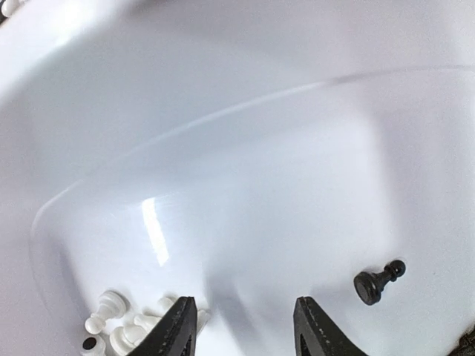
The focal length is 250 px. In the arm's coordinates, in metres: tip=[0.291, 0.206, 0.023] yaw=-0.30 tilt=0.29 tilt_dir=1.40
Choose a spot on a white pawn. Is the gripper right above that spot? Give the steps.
White pawn: pixel (113, 307)
Spot straight below the gripper: (246, 297)
Error right in the picture ≈ -0.066 m
Error up in the picture ≈ -0.010 m
Picture right, in the arm's axes = (cos(yaw), sin(yaw)) = (cos(-0.30), sin(-0.30)) = (0.955, -0.296)
Picture up, in the arm's axes = (-sin(yaw), cos(yaw)) = (0.296, 0.955)
Move = error right · picture right + error up · picture up = -0.066 · (0.955, -0.296) + (-0.010) · (0.296, 0.955) = (-0.066, 0.010) m
Goal = tip + move = (0.291, 0.206) + (-0.066, 0.010) = (0.225, 0.216) m
Length of the move = √((-0.066)² + 0.010²) = 0.067 m
Lined up (within 0.02 m)? 0.067 ≥ 0.02, so no
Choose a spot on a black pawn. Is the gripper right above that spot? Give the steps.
Black pawn: pixel (369, 285)
Spot straight below the gripper: (246, 297)
Error right in the picture ≈ 0.052 m
Error up in the picture ≈ 0.008 m
Picture right, in the arm's axes = (cos(yaw), sin(yaw)) = (cos(-0.30), sin(-0.30)) = (0.955, -0.296)
Picture up, in the arm's axes = (-sin(yaw), cos(yaw)) = (0.296, 0.955)
Move = error right · picture right + error up · picture up = 0.052 · (0.955, -0.296) + 0.008 · (0.296, 0.955) = (0.052, -0.008) m
Goal = tip + move = (0.291, 0.206) + (0.052, -0.008) = (0.343, 0.198) m
Length of the move = √(0.052² + (-0.008)²) = 0.053 m
Lined up (within 0.02 m)? 0.053 ≥ 0.02, so no
